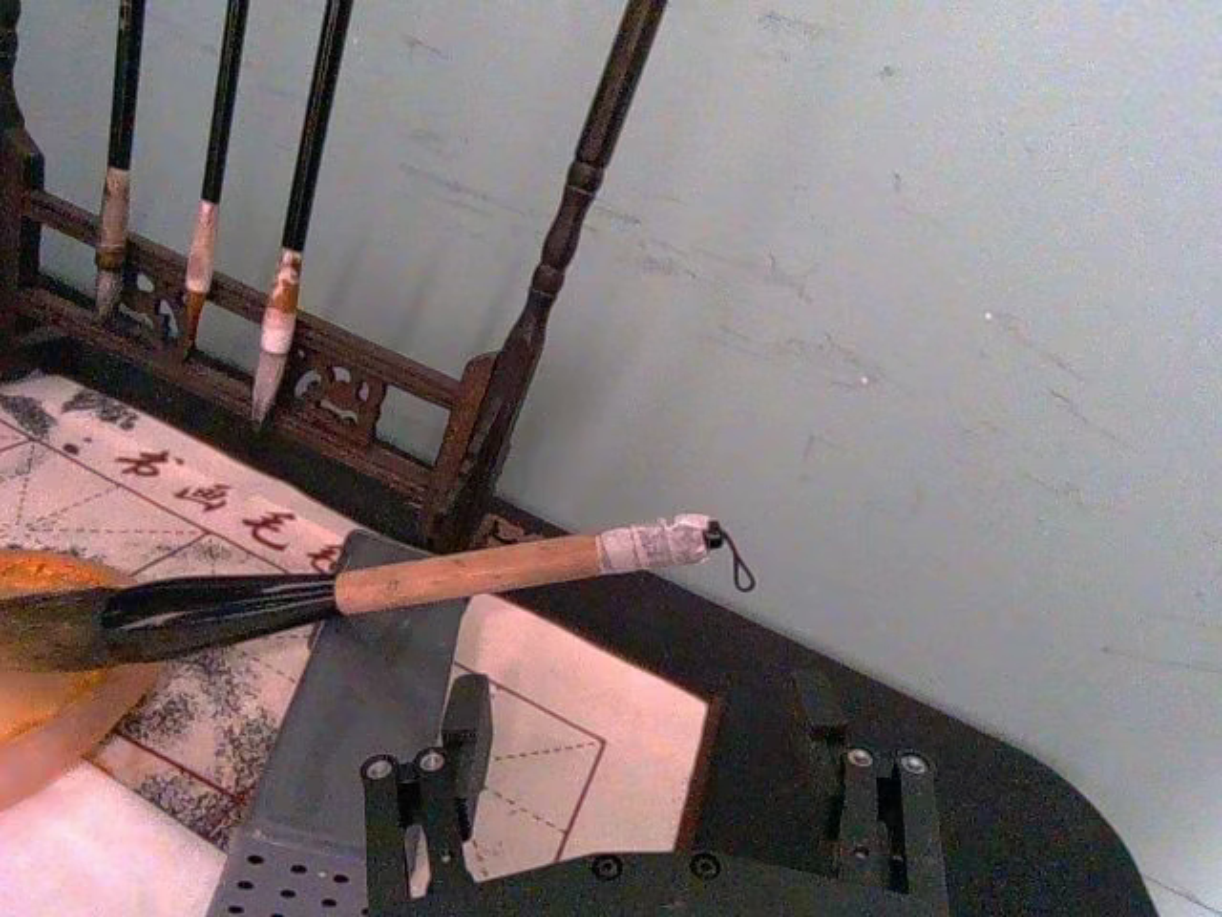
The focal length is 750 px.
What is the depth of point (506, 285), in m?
0.42
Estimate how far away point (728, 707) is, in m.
0.37
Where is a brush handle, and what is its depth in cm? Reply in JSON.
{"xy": [676, 543], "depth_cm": 21.6}
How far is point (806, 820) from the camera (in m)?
0.32
